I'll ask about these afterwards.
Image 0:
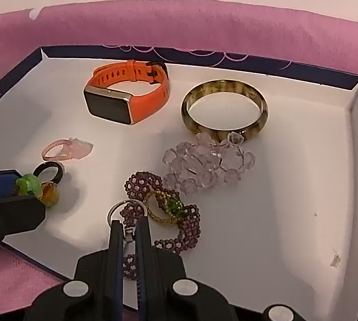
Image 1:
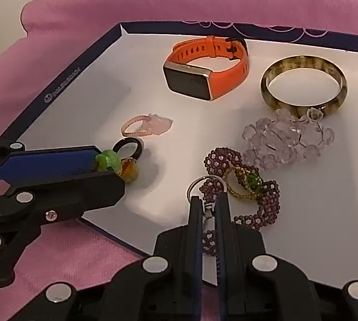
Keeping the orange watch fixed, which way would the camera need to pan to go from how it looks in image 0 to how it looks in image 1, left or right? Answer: left
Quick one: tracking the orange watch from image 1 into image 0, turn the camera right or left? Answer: left
